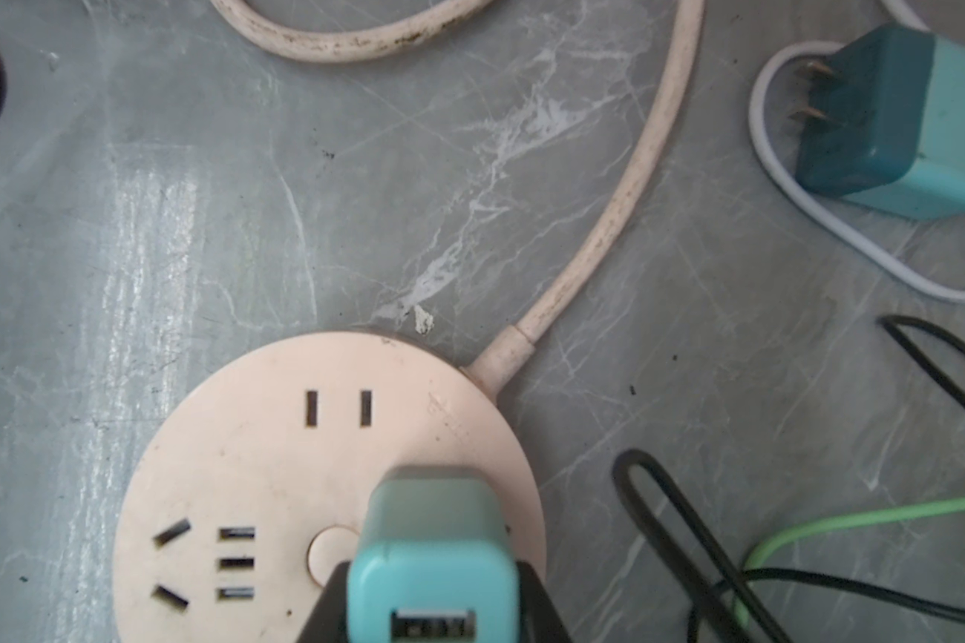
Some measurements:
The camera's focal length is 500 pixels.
**Question:** how far left or right do the fingers have to go to be in line with the teal plug at pixel <914, 104>
Answer in a sentence.
**Answer:** My estimate is 130 mm to the right.

**Question:** Find: distance between gripper tips and the round pink power strip at pixel <266, 460>. Answer in a sentence.
**Answer:** I'd put it at 48 mm.

**Question:** How should the TCP move vertically in its camera image, up or down, to point straight at the teal plug at pixel <914, 104>? Answer in a sentence.
**Answer:** The answer is up.

**Question:** how much further does the gripper need to advance to be level with the teal plug at pixel <914, 104>
Tell me briefly.
**Answer:** Close to 84 mm.

